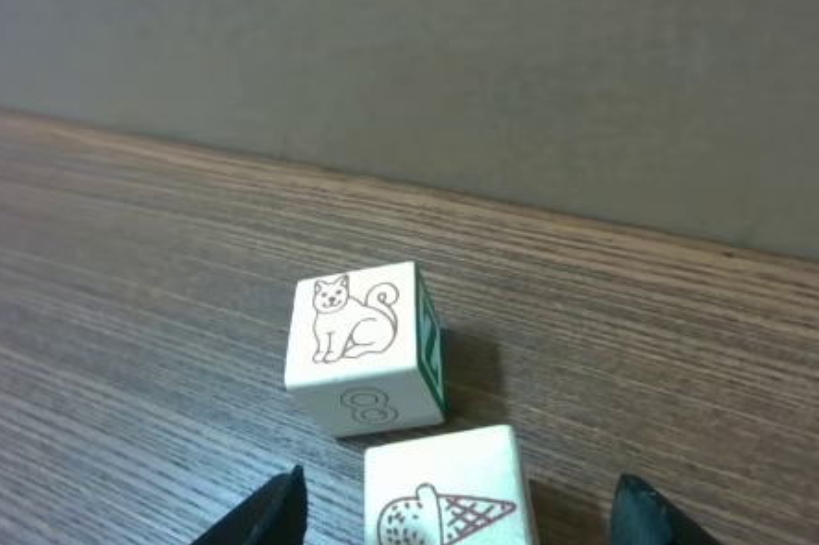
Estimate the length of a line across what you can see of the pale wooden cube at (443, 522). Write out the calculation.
Physical size: about 3.0 cm
Edge pixels: (364, 525), (532, 520)
Size in pixels = sqrt((532 - 364)^2 + (525 - 520)^2) = 168 px
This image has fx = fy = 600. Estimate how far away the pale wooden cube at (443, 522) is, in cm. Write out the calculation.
Depth = focal length * physical size / size in pixels = 600 * 3.0 / 168 = 10.7 cm
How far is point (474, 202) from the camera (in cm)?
19.4
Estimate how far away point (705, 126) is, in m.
0.138
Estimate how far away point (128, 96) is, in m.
0.246
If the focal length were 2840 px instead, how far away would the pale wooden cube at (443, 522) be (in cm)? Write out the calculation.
Depth = focal length * physical size / size in pixels = 2840 * 3.0 / 168 = 50.7 cm
